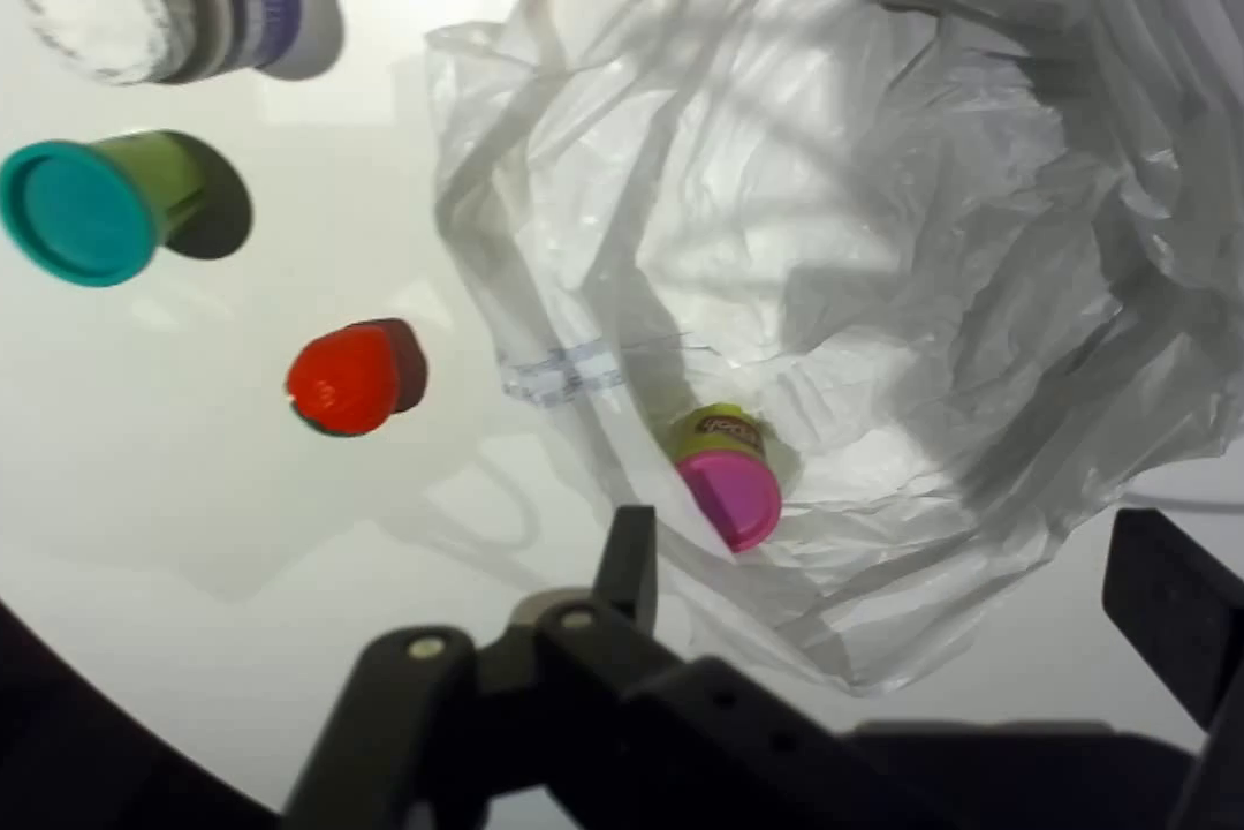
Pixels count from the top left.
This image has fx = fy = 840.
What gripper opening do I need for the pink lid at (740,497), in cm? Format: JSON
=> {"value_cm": 3.2}
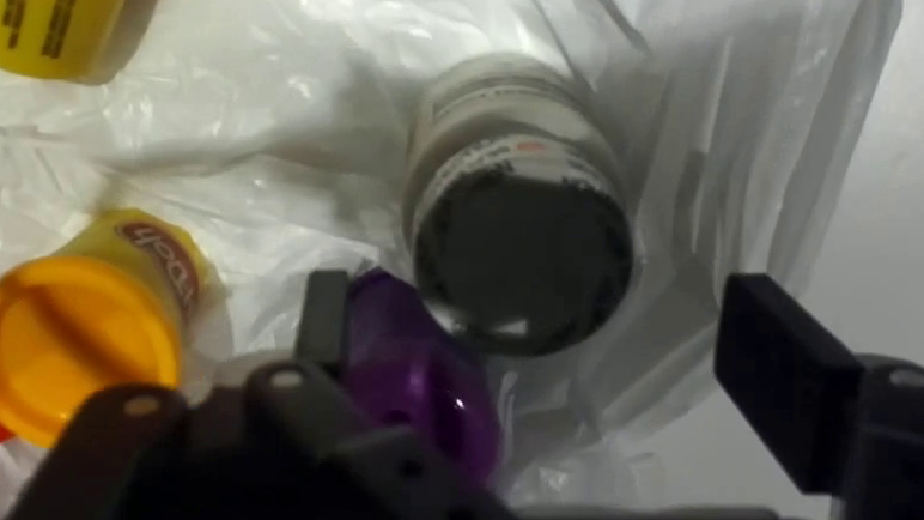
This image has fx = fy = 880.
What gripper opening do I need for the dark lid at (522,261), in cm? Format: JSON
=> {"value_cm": 3.8}
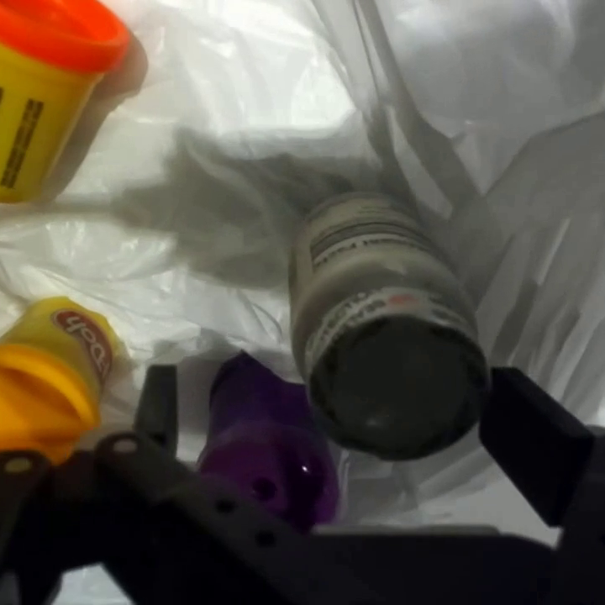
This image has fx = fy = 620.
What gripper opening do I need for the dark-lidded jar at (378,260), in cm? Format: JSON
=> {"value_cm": 4.3}
